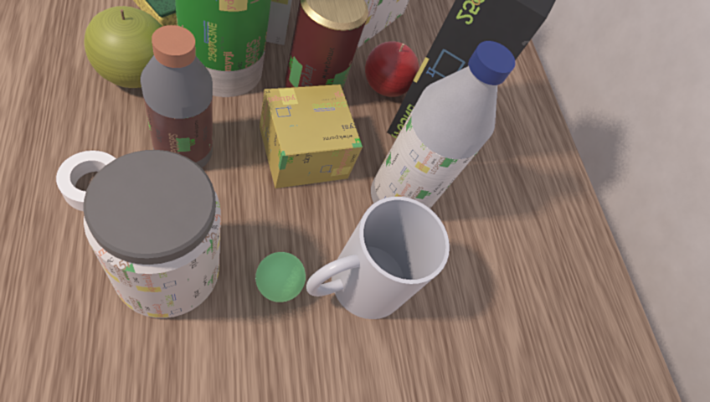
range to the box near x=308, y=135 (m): 0.446
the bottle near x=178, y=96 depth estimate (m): 0.374
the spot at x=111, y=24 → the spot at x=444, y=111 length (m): 0.312
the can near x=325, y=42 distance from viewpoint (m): 0.454
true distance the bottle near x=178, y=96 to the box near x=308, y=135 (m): 0.120
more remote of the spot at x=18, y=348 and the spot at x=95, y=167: spot at x=95, y=167
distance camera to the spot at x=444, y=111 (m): 0.369
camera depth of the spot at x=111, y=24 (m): 0.438
